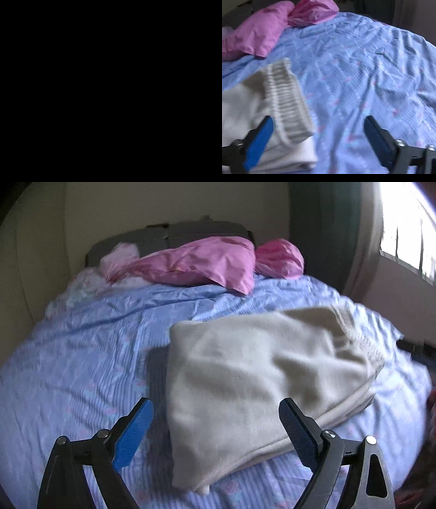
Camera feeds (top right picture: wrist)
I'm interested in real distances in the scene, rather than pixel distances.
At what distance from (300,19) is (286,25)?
0.085m

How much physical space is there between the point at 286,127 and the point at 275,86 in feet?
0.266

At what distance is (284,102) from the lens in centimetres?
17.6

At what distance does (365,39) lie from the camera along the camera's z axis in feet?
1.364

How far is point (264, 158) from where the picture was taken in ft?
0.467

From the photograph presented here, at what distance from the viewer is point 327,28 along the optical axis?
0.547 m

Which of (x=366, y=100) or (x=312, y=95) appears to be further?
(x=312, y=95)

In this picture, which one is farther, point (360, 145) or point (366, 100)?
point (366, 100)

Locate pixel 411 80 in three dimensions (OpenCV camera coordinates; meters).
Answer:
(0.203, -0.013, 0.260)

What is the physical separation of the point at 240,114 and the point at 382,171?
275 mm

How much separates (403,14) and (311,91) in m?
1.301

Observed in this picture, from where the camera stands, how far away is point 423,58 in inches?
11.35

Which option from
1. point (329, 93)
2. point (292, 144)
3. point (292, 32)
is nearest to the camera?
point (292, 144)

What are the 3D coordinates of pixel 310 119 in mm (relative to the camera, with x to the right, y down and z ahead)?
(-24, 43, 163)

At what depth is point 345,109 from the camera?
24.7 cm

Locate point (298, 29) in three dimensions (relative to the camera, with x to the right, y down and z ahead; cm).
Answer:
(-16.5, -31.6, 62.6)

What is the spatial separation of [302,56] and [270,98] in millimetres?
250

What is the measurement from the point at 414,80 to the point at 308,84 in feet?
0.878

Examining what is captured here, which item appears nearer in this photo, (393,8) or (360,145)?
(360,145)

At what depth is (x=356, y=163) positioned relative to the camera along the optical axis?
174 mm

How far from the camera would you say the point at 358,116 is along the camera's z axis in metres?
0.232

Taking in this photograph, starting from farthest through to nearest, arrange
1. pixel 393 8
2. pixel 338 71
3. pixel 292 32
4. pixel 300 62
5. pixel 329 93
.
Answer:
pixel 393 8
pixel 292 32
pixel 300 62
pixel 338 71
pixel 329 93

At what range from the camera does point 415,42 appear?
0.334 m
